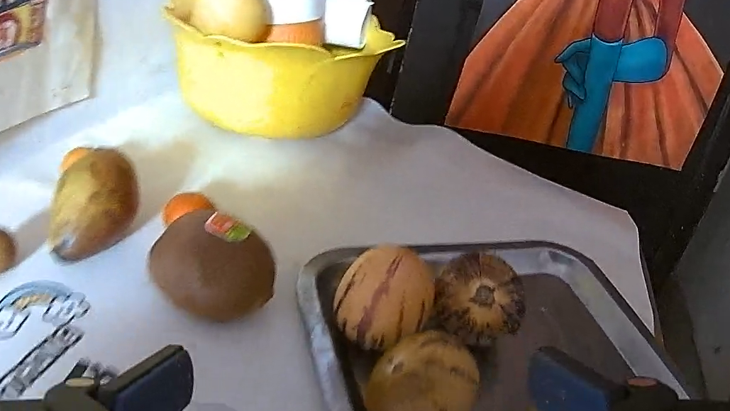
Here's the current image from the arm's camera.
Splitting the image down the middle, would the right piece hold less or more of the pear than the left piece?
less

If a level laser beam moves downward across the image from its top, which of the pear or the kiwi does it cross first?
the pear

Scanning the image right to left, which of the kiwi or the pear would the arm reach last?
the pear

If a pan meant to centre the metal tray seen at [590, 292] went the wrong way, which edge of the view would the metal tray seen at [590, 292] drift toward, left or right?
right

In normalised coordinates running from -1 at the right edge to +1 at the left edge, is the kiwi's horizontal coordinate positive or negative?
positive

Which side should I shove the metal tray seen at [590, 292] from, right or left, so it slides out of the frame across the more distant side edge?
right

